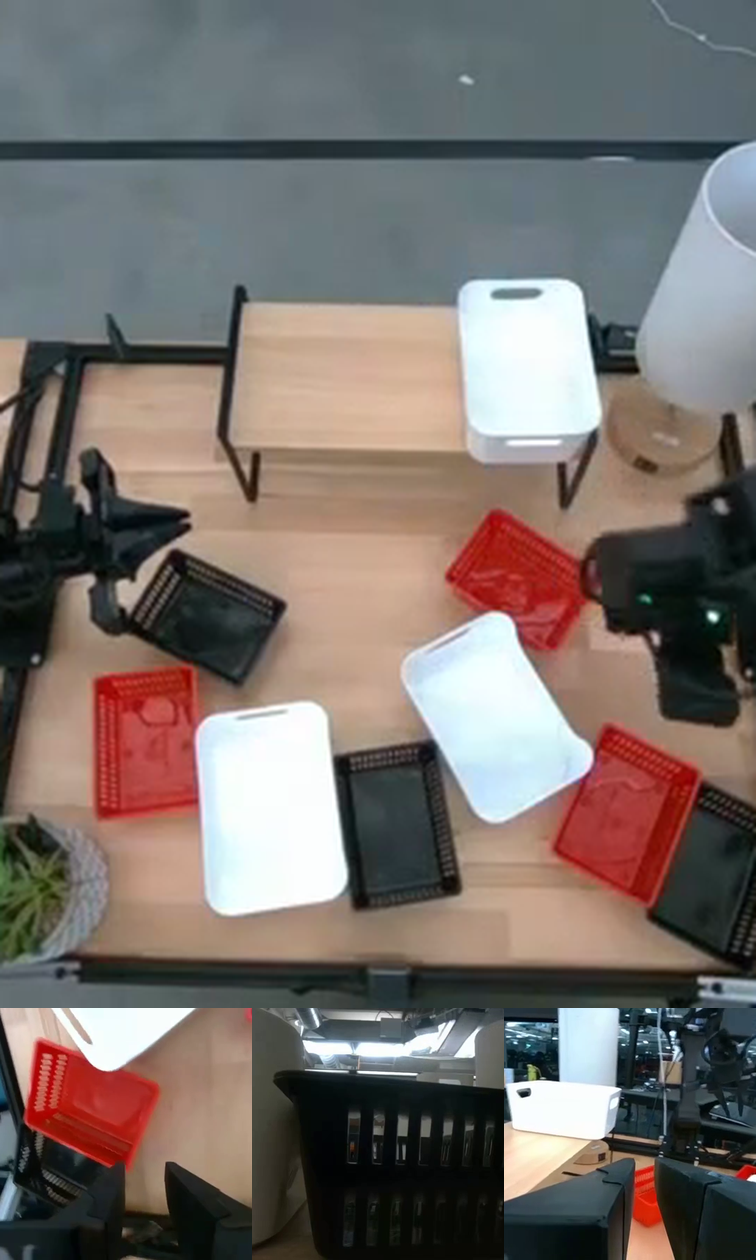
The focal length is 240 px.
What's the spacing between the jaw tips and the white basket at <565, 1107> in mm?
344
